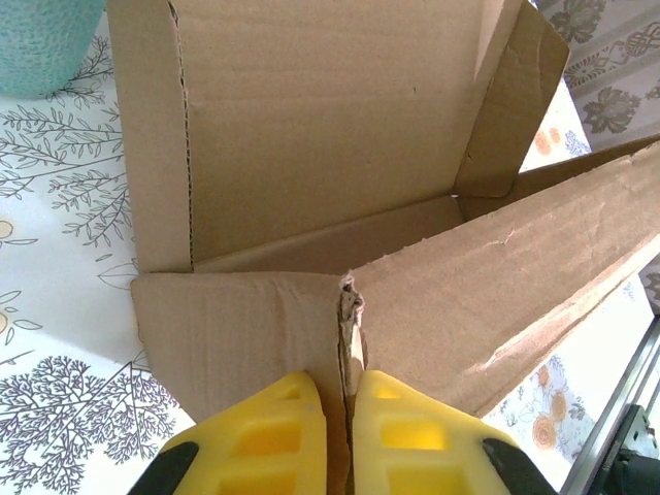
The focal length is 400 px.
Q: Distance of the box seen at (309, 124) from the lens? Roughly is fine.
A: 21 centimeters
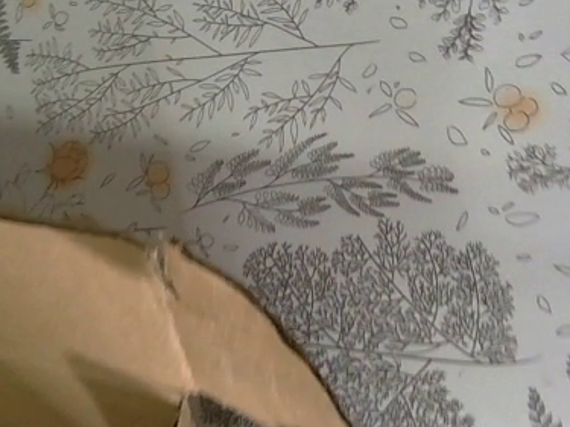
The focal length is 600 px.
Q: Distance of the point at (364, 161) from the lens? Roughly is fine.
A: 23 centimeters
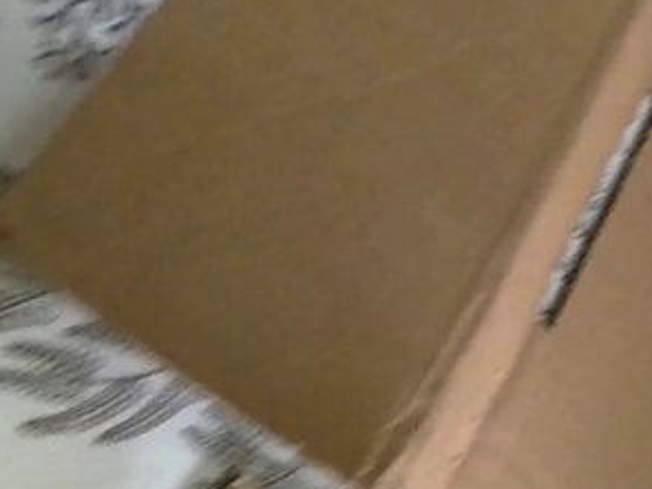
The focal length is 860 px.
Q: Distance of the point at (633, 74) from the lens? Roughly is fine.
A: 16 centimeters
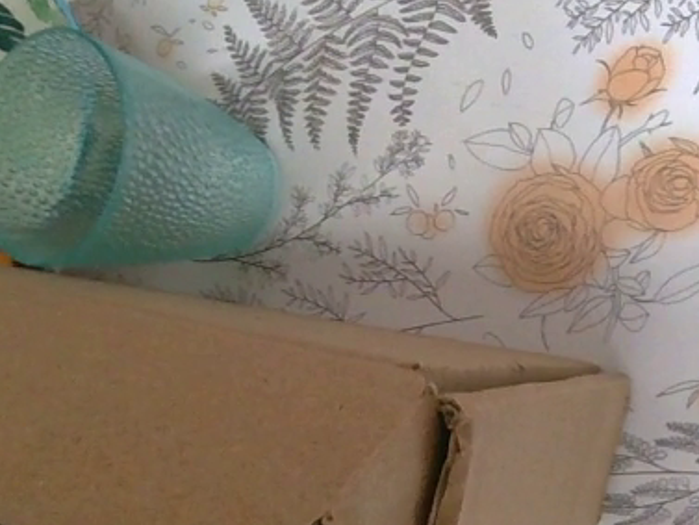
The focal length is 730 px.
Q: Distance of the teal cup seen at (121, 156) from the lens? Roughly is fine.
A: 22 centimeters
